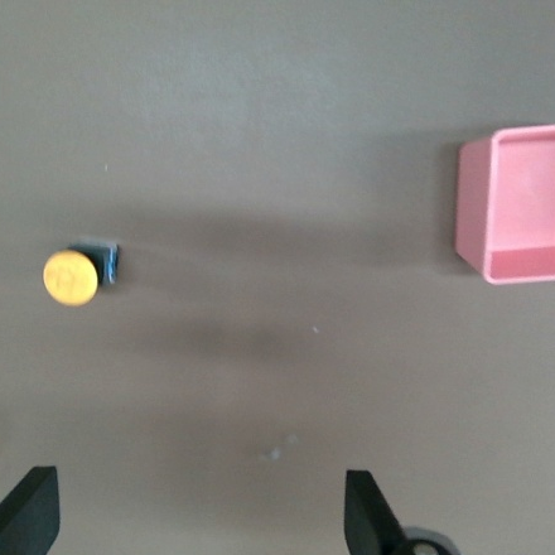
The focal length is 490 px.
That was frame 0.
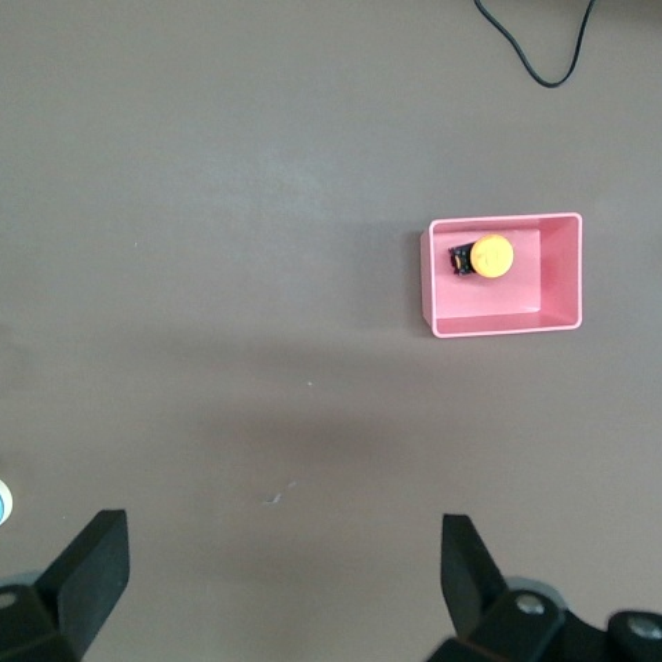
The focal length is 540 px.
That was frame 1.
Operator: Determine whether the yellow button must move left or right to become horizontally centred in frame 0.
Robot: right
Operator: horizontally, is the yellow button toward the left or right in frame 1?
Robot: right
